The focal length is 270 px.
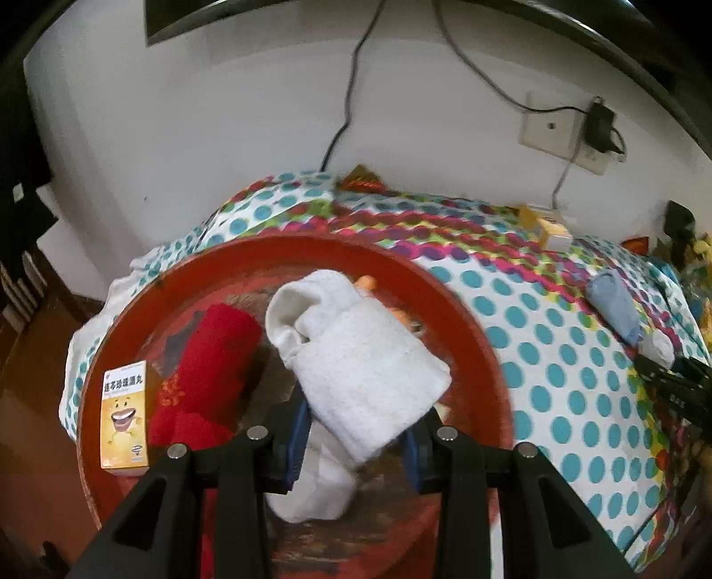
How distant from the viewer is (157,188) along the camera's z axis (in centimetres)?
44.0

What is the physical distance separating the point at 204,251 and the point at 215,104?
0.287 meters

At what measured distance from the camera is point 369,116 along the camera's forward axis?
308 mm

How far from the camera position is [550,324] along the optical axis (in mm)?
220

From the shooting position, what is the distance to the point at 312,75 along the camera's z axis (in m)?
0.268

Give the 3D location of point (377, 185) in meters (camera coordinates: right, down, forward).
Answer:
(0.037, -0.177, 0.371)

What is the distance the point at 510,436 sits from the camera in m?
0.124

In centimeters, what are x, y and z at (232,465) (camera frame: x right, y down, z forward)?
(-3.2, 4.3, 6.0)

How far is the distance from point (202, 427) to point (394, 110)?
1.307 feet

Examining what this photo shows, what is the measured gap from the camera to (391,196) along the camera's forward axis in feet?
1.213

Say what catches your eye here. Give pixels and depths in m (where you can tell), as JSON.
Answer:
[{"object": "red round tray", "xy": [471, 321], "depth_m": 0.179}, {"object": "white rolled sock", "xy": [360, 351], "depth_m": 0.093}, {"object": "yellow medicine box", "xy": [124, 416]}, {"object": "orange toy", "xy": [366, 281], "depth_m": 0.202}, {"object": "red rolled cloth", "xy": [205, 369], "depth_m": 0.144}]

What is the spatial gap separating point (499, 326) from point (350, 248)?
0.499ft

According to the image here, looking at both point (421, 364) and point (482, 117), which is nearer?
point (421, 364)

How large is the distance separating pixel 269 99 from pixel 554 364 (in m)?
0.478

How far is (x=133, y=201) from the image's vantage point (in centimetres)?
46.9

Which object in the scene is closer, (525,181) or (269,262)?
(269,262)

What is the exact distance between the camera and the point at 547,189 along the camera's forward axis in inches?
12.51

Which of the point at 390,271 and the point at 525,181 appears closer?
the point at 390,271
